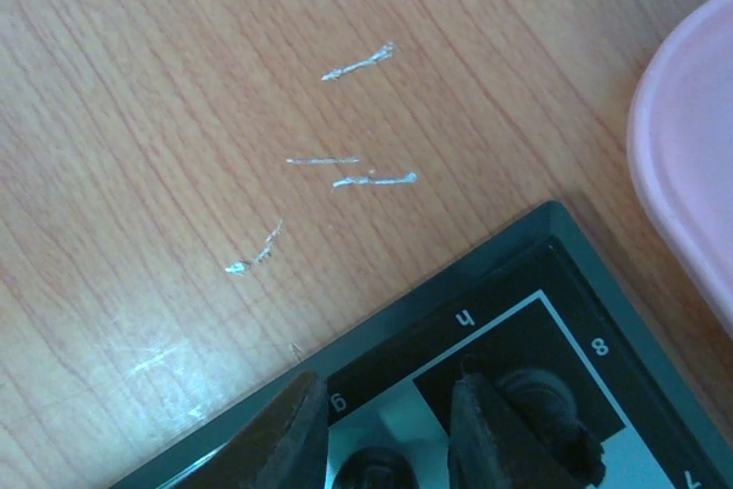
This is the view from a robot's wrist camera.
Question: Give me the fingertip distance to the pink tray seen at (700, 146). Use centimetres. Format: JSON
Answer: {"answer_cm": 9.2}

